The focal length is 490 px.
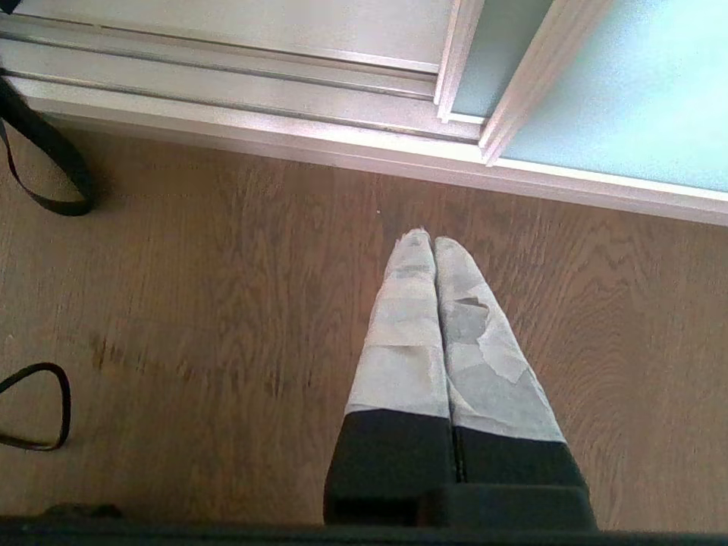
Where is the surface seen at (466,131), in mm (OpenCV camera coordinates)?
(112, -152, 520)

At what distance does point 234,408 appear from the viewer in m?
0.59

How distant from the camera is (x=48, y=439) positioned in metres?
0.59

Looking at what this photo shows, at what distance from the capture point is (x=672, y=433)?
0.57 m

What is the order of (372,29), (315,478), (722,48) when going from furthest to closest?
(315,478)
(372,29)
(722,48)

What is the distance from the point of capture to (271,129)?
1.751 feet

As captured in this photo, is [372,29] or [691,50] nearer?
[691,50]

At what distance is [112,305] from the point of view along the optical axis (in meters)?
0.60

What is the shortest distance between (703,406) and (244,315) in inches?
22.50

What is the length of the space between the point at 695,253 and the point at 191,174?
24.71 inches

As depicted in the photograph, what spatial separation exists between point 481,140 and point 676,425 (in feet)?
1.38

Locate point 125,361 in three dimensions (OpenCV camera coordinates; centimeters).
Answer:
(-28.6, 10.6, 59.4)

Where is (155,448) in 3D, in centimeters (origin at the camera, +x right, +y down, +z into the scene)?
(-24.8, 21.0, 58.7)

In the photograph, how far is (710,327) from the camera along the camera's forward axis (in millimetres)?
576

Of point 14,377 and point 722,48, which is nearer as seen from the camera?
point 722,48

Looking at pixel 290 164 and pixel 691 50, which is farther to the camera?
pixel 290 164

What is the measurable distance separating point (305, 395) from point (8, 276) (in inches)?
15.37

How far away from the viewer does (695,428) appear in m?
0.57

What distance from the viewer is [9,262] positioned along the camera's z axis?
60.6 centimetres

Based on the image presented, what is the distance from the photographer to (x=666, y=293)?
578mm

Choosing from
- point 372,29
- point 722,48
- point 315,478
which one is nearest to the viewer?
point 722,48

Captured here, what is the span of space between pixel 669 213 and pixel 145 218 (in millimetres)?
636

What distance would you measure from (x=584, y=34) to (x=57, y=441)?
67.7cm
